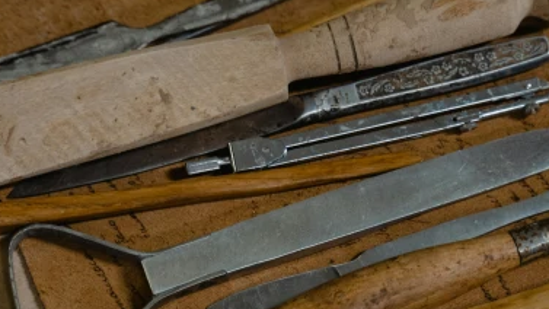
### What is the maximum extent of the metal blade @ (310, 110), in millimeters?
218

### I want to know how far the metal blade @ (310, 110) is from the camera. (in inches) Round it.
26

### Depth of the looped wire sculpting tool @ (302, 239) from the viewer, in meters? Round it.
0.64

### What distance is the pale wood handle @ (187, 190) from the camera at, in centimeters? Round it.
65

